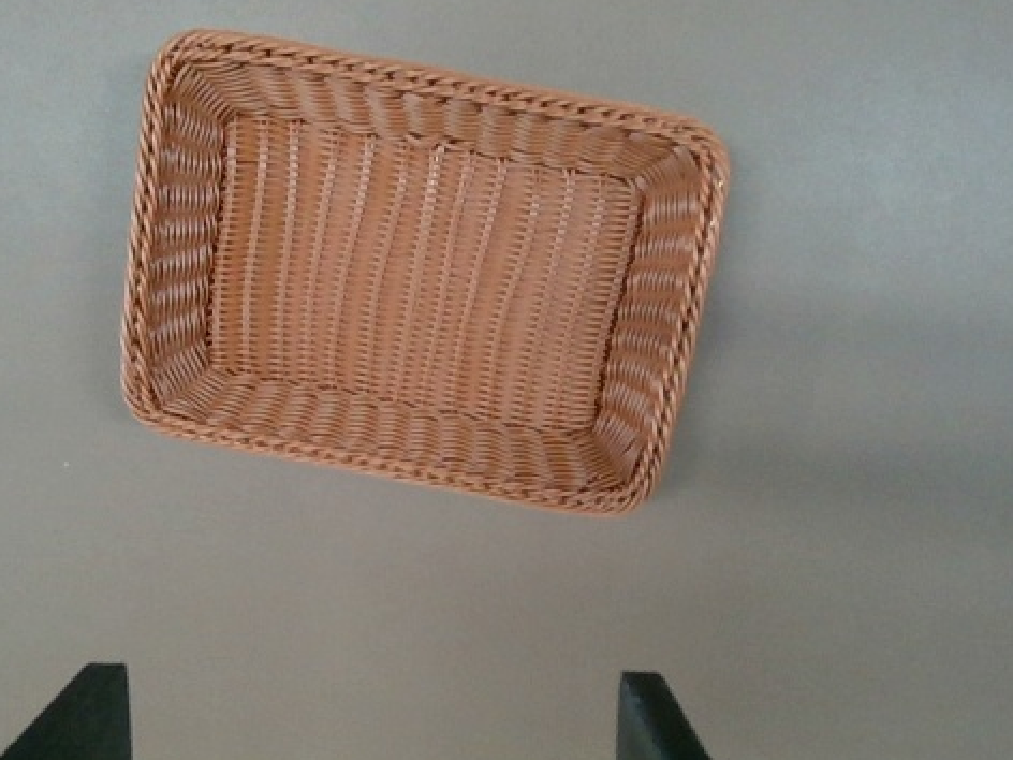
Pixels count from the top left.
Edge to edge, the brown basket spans 24.4 cm.
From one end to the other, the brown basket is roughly 34.3 cm.
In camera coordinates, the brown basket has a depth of 55.6 cm.
